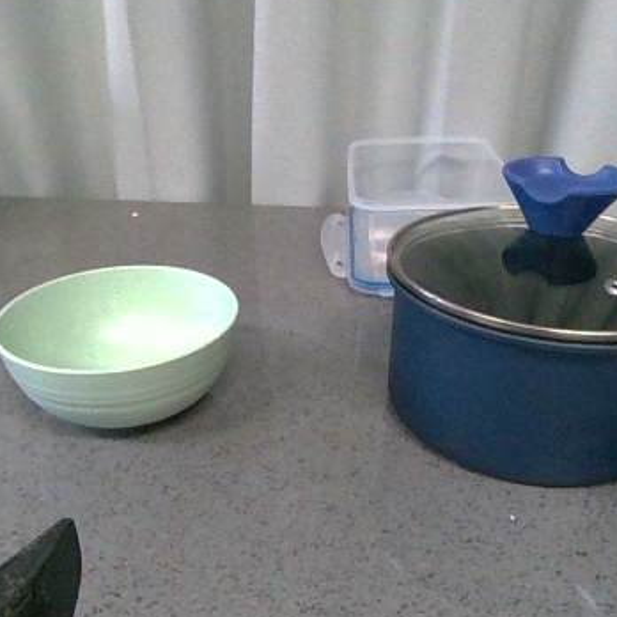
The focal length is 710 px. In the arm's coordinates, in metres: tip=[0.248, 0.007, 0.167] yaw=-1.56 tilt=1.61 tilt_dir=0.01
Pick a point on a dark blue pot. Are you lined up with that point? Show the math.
Dark blue pot: at (550, 362)
Spot straight below the gripper: below the picture
Gap right in the picture ~ 0.098 m
Gap up in the picture ~ 0.196 m
Picture right, in the arm's axes = (cos(yaw), sin(yaw)) = (cos(-1.56), sin(-1.56)) = (0.011, -1.000)
Picture up, in the arm's axes = (-sin(yaw), cos(yaw)) = (1.000, 0.011)
Move = gap right * picture right + gap up * picture up = 0.098 * (0.011, -1.000) + 0.196 * (1.000, 0.011) = (0.197, -0.096) m
Target = tip + move = (0.248, 0.007) + (0.197, -0.096) = (0.445, -0.089) m
Length of the move = sqrt(0.197**2 + (-0.096)**2) = 0.219 m
Lined up (within 0.02 m)? 0.219 >= 0.02, so no
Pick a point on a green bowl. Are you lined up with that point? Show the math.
Green bowl: at (116, 344)
Spot straight below the gripper: below the picture
Gap right in the picture ~ -0.128 m
Gap up in the picture ~ 0.323 m
Picture right, in the arm's axes = (cos(yaw), sin(yaw)) = (cos(-1.56), sin(-1.56)) = (0.011, -1.000)
Picture up, in the arm's axes = (-sin(yaw), cos(yaw)) = (1.000, 0.011)
Move = gap right * picture right + gap up * picture up = -0.128 * (0.011, -1.000) + 0.323 * (1.000, 0.011) = (0.322, 0.132) m
Target = tip + move = (0.248, 0.007) + (0.322, 0.132) = (0.570, 0.139) m
Length of the move = sqrt(0.322**2 + 0.132**2) = 0.348 m
Lined up (within 0.02 m)? 0.348 >= 0.02, so no
